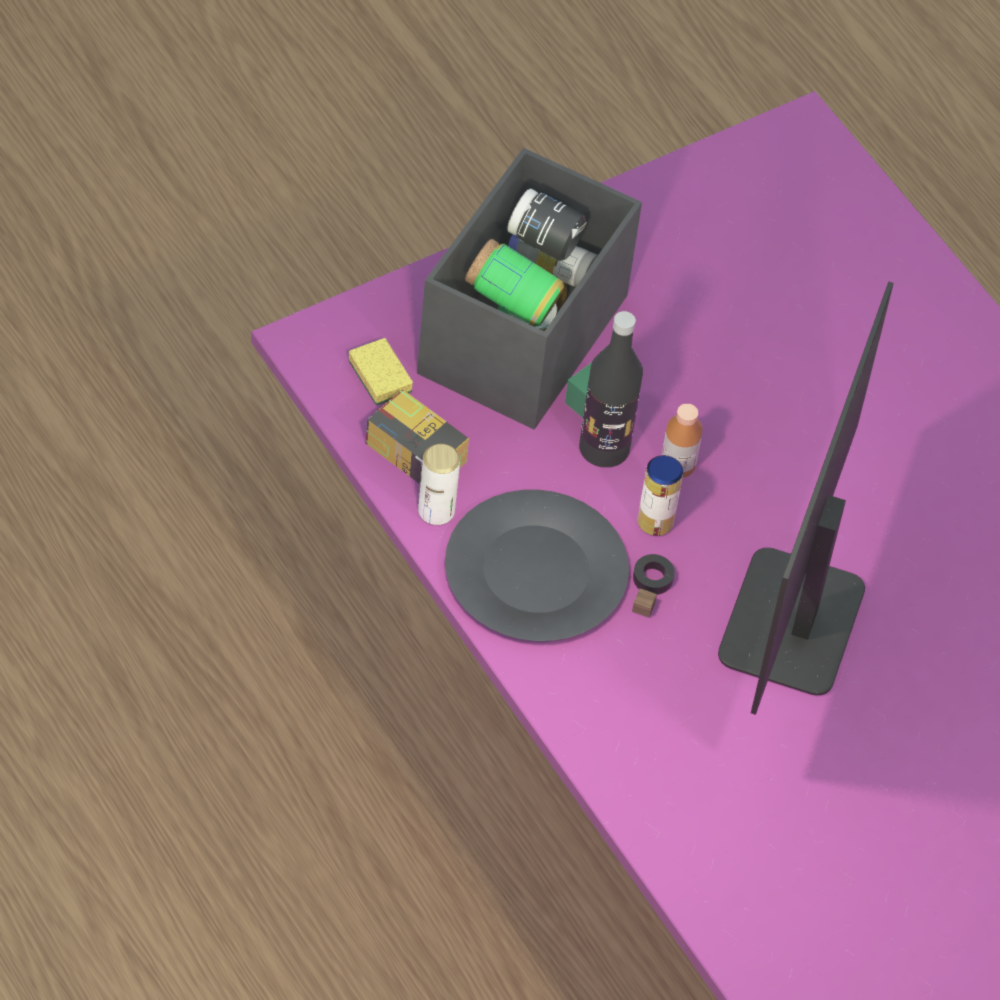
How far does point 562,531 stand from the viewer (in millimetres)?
5251

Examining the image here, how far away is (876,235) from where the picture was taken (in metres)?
5.630

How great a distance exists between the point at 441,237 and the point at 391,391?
1339 millimetres

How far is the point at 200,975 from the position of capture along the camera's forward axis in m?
5.729

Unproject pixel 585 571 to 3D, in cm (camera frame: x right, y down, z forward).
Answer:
(12.3, 10.3, 521.3)

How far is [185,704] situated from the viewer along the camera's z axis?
602.2 centimetres

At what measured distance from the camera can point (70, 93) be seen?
267.47 inches

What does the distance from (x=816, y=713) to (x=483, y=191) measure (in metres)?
1.903

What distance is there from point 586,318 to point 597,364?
7.23 inches

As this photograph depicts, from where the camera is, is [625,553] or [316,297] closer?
[625,553]

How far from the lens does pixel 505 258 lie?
524.0cm

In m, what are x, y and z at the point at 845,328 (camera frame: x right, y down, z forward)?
(0.526, -0.261, 5.516)

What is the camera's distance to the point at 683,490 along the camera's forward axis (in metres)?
5.315

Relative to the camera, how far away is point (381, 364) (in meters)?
5.378

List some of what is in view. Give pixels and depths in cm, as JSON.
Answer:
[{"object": "box", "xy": [411, 434], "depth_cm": 526.3}, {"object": "bottle", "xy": [684, 438], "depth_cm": 525.3}]

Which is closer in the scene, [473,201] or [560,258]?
[560,258]

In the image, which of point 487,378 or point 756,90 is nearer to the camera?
point 487,378

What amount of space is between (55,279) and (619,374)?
1690 millimetres
